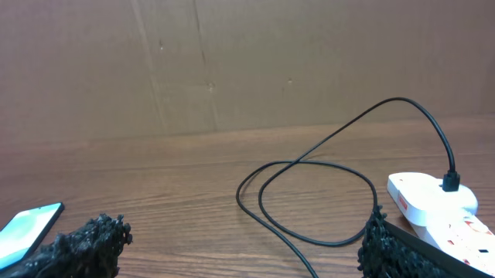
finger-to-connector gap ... 28 centimeters
